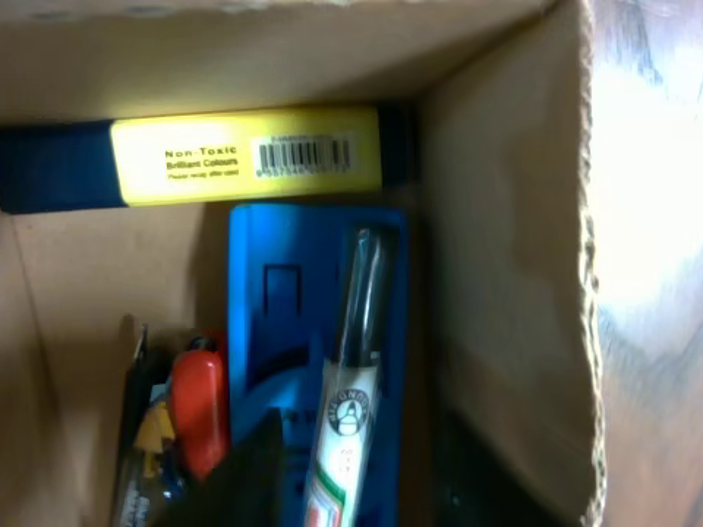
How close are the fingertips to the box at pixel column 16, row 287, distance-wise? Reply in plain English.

The separation between the fingertips and the box at pixel column 16, row 287 measures 12.2 cm.

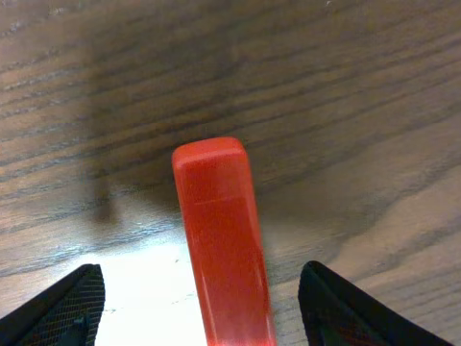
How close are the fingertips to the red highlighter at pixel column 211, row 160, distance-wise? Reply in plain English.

The separation between the fingertips and the red highlighter measures 4.0 cm.

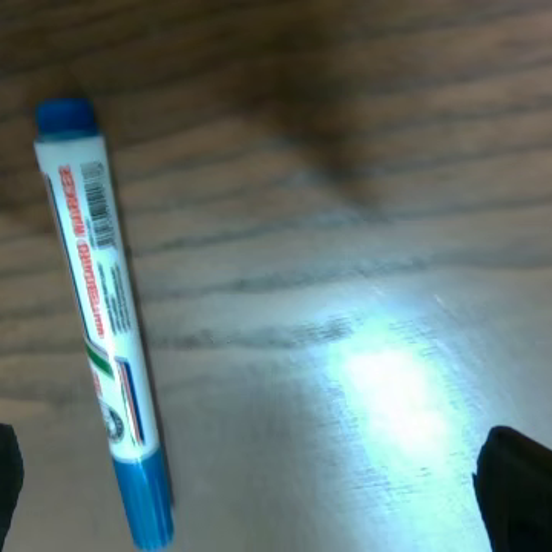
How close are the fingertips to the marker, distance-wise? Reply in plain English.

The separation between the fingertips and the marker measures 7.4 cm.

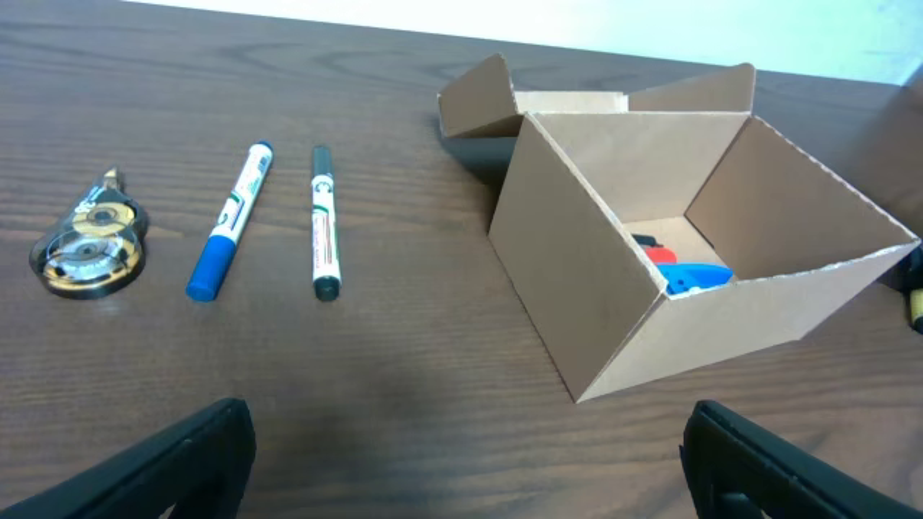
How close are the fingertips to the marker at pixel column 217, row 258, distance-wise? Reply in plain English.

The separation between the fingertips and the marker at pixel column 217, row 258 measures 22.0 cm.

